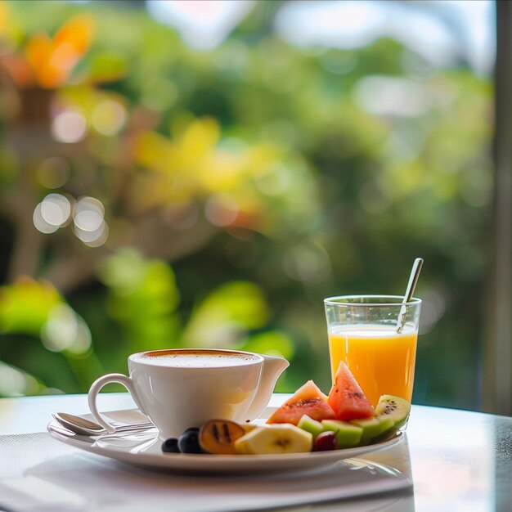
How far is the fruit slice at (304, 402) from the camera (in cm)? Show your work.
Endpoints: (269, 416), (335, 416)
Physical size ≈ 4.7 cm
Apparent size = 335 - 269 = 66 px
Focal length ≈ 1300 px
Distance from the camera = focal length × physical size / apparent size = 1300 × 4.7 / 66 = 92.6 cm
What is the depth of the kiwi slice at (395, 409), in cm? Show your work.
Endpoints: (377, 402), (408, 418)
Physical size ≈ 2.5 cm
Apparent size = √((408 - 377)² + (418 - 402)²) = 35 px
Distance from the camera = focal length × physical size / apparent size = 1300 × 2.5 / 35 = 92.9 cm
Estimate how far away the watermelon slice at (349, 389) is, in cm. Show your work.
Endpoints: (339, 363), (371, 416)
Physical size ≈ 4.4 cm
Apparent size = √((371 - 339)² + (416 - 363)²) = 62 px
Distance from the camera = focal length × physical size / apparent size = 1300 × 4.4 / 62 = 92.3 cm
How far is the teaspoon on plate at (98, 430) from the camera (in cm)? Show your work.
Endpoints: (52, 416), (153, 427)
Physical size ≈ 7.4 cm
Apparent size = √((153 - 52)² + (427 - 416)²) = 102 px
Distance from the camera = focal length × physical size / apparent size = 1300 × 7.4 / 102 = 94.3 cm
